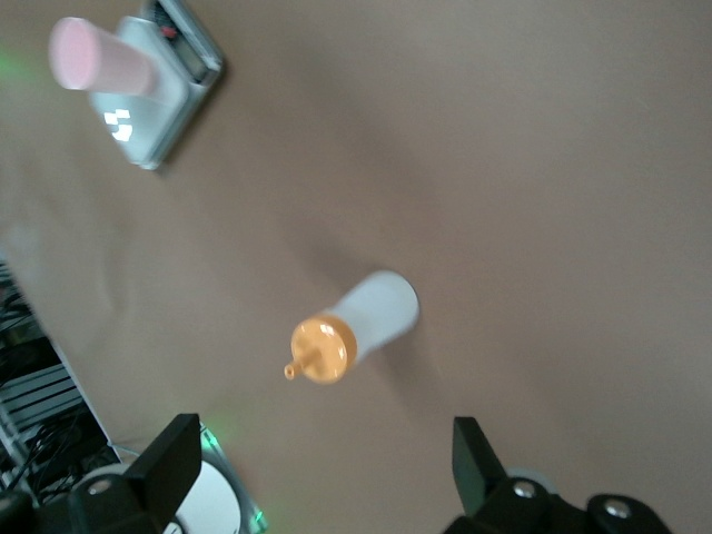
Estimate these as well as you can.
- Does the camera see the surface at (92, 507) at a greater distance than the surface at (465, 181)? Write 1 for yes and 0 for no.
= 0
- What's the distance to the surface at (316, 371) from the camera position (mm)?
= 351
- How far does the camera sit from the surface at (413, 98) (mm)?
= 437
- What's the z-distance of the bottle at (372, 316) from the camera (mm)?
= 394
